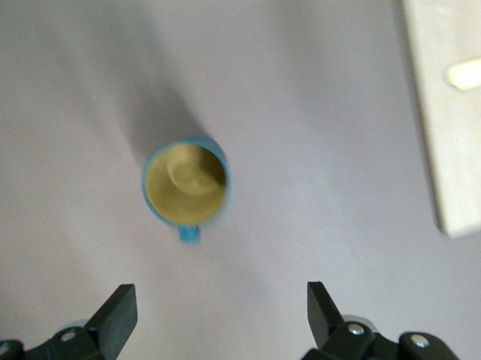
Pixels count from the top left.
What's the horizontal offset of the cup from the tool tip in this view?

left by 0.056 meters

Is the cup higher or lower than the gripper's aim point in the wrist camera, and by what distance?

up by 0.039 meters

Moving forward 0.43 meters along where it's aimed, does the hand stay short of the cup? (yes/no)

no

